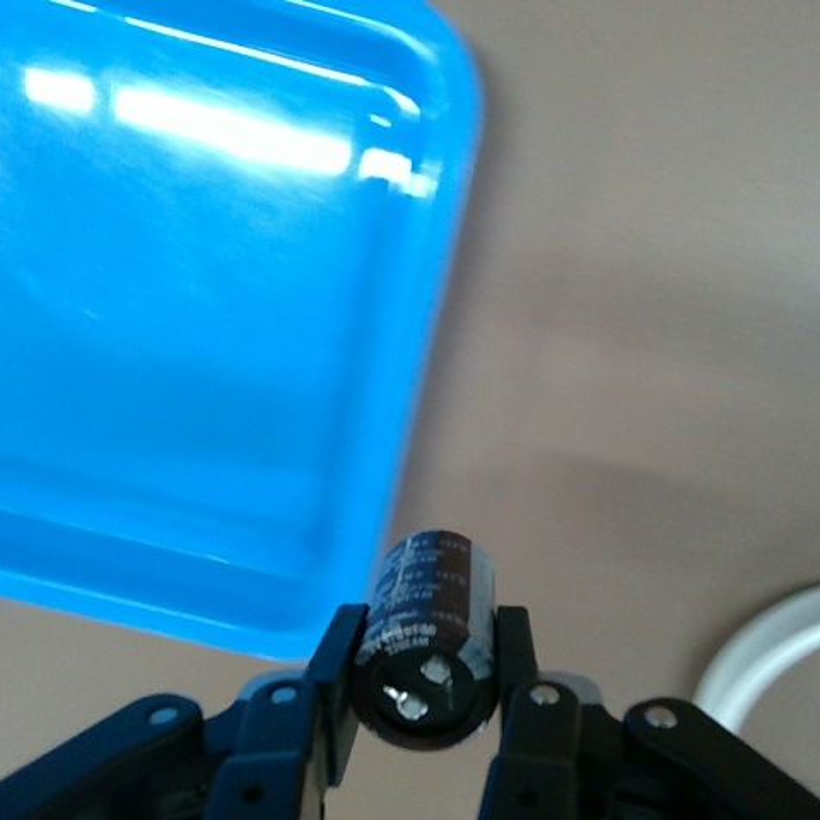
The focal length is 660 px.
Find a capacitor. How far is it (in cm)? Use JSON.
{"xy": [422, 673], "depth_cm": 12.8}
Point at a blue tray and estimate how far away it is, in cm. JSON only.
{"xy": [190, 205], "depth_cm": 26.0}
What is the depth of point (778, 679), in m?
0.319
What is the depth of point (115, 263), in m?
0.268
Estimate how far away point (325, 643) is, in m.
0.141
